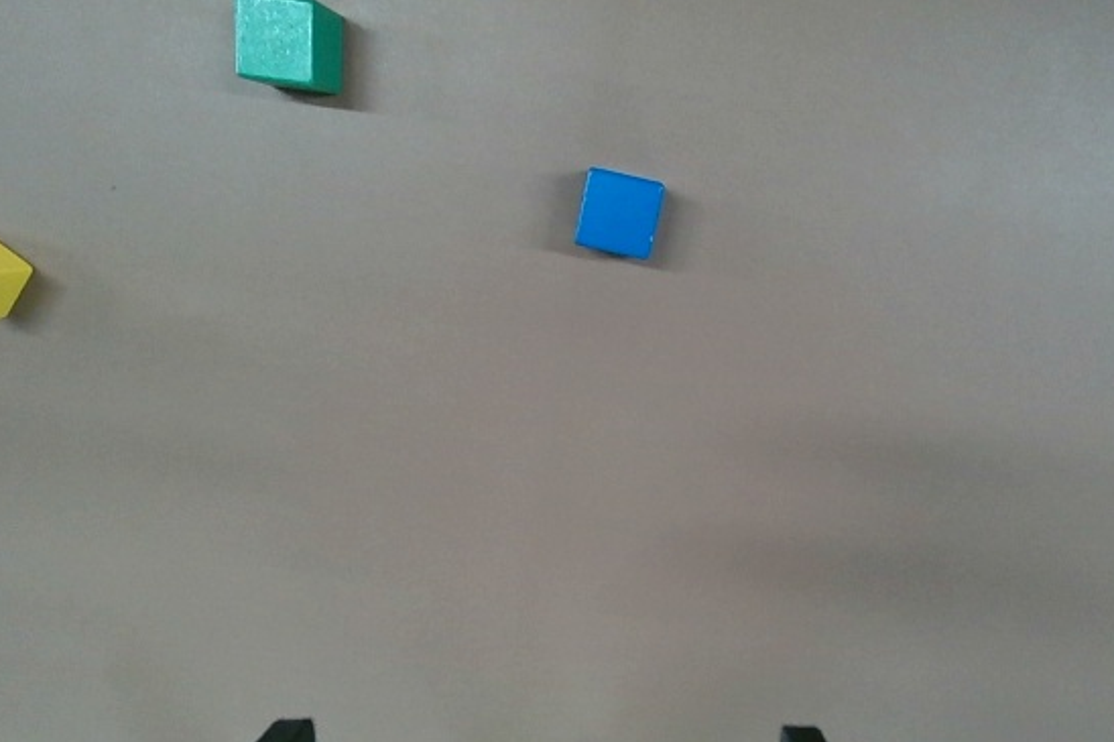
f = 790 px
<question>If a wiper moved leftward across the whole photo, which would it pass later, the green cube at (285, 35) or the blue block at (619, 204)?</question>
<answer>the green cube</answer>
<question>Relative to the green cube at (285, 35), is steering to the left a move away from or toward it?</question>
<answer>toward</answer>
